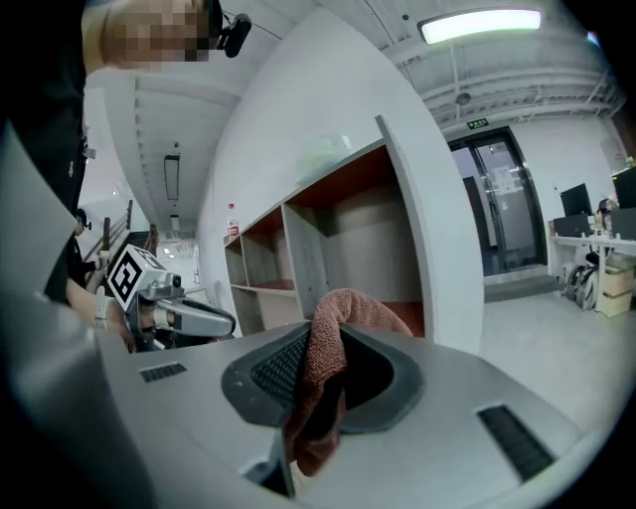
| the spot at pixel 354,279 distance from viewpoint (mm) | 396 |
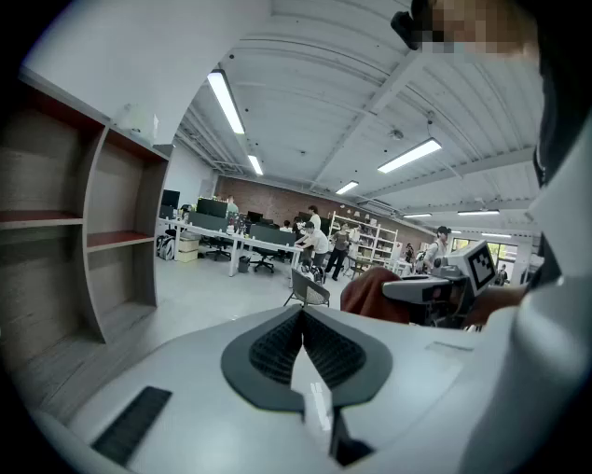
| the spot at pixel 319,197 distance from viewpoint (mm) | 4884 |
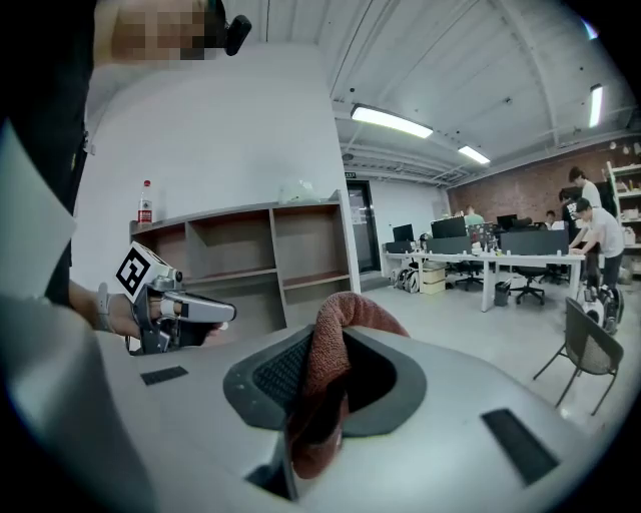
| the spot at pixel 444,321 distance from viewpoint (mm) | 1577 |
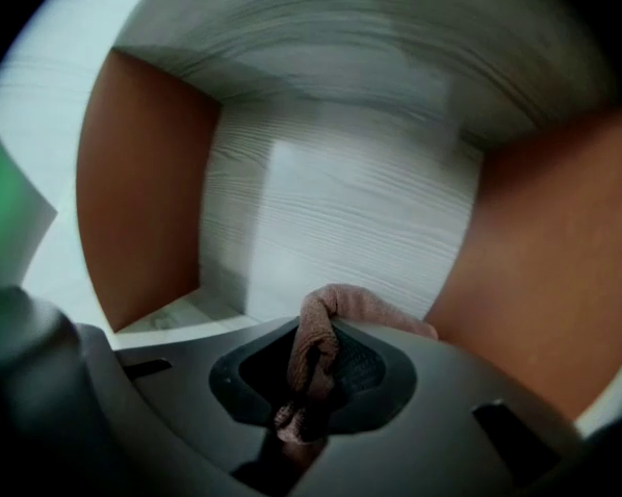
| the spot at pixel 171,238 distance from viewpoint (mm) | 140 |
